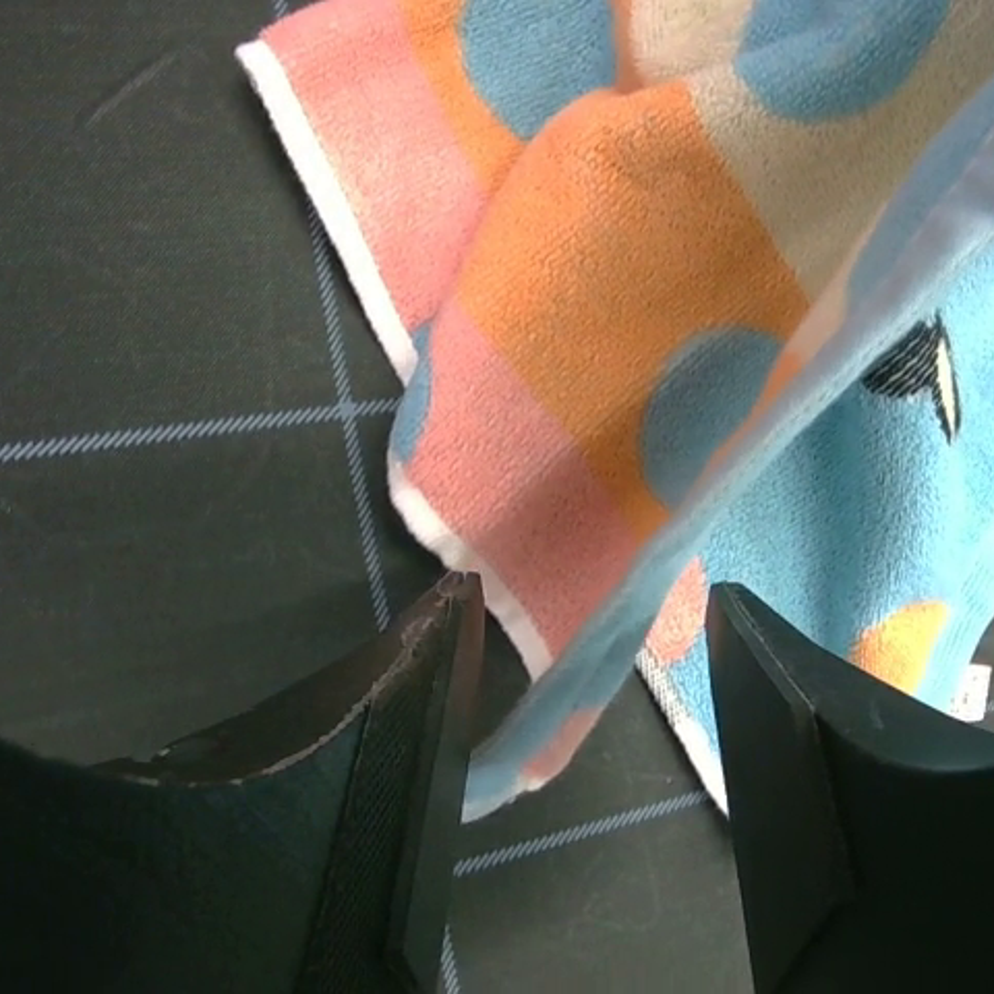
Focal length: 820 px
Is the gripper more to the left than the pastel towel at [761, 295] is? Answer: yes
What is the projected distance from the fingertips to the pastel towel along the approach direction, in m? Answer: 0.063 meters
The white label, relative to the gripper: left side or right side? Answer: right
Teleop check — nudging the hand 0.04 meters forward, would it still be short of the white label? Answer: no
